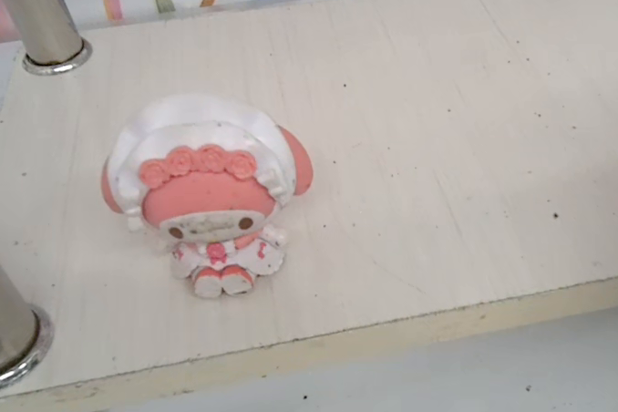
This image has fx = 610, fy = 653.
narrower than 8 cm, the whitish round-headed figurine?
Yes.

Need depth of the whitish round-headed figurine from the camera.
It's about 16 cm away.

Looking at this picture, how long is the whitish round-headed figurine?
6 cm.

